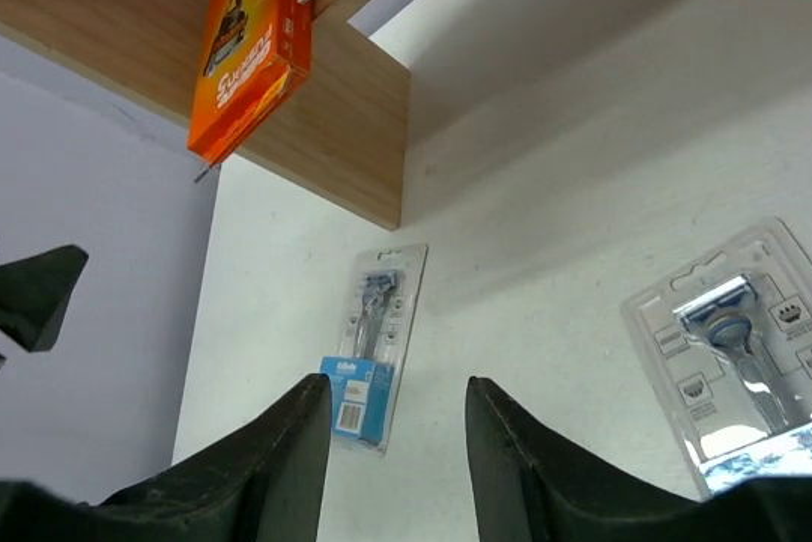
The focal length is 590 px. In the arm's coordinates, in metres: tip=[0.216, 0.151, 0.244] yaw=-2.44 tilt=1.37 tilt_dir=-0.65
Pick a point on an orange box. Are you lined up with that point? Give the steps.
Orange box: at (256, 57)
Spot straight below the gripper: (733, 468)
Gap right in the picture ≈ -0.130 m
Gap up in the picture ≈ 0.217 m
Picture right, in the arm's axes = (cos(yaw), sin(yaw)) = (cos(-2.44), sin(-2.44)) = (-0.764, -0.645)
Picture up, in the arm's axes = (-sin(yaw), cos(yaw)) = (0.645, -0.764)
Move = gap right × picture right + gap up × picture up = -0.130 × (-0.764, -0.645) + 0.217 × (0.645, -0.764) = (0.239, -0.082) m
New position = tip + move = (0.216, 0.151) + (0.239, -0.082) = (0.455, 0.069) m
Length of the move = √(0.239² + (-0.082)²) = 0.253 m
Lined up (within 0.02 m)? 0.253 ≥ 0.02, so no
